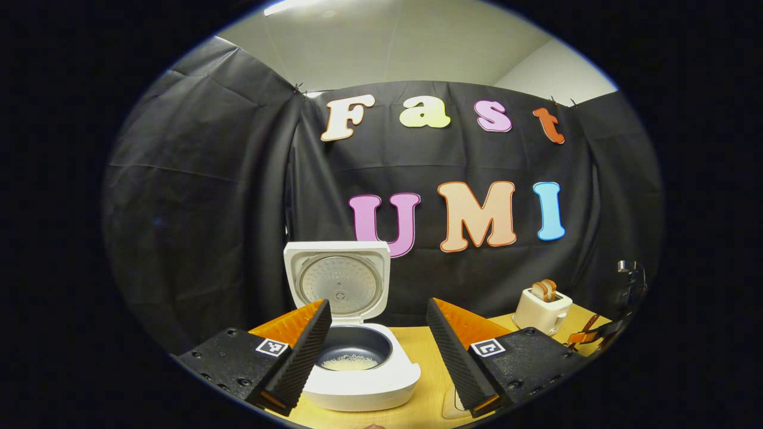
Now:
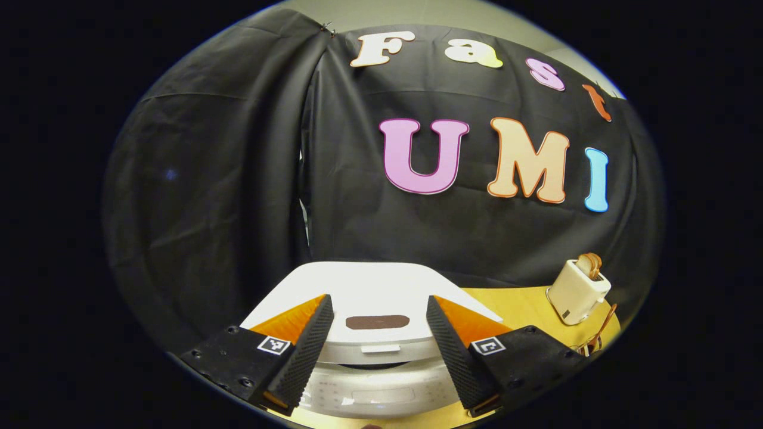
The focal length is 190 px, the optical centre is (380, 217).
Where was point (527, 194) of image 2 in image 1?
[477, 244]
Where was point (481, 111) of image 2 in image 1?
[430, 178]
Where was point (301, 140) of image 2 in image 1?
[286, 217]
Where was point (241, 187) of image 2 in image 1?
[243, 259]
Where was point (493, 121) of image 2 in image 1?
[440, 188]
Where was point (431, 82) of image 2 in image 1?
[388, 156]
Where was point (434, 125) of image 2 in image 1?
[392, 199]
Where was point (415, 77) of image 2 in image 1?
[375, 152]
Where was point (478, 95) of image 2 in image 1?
[427, 163]
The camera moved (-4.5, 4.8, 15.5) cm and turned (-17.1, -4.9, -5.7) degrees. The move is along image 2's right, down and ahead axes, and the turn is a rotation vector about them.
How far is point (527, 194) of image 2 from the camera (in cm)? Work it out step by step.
Match in image 1: (477, 244)
Lens distortion: too large to triangulate
Depth ≈ 47.7 cm
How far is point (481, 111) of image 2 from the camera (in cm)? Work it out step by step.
Match in image 1: (430, 178)
Lens distortion: too large to triangulate
Depth ≈ 45.1 cm
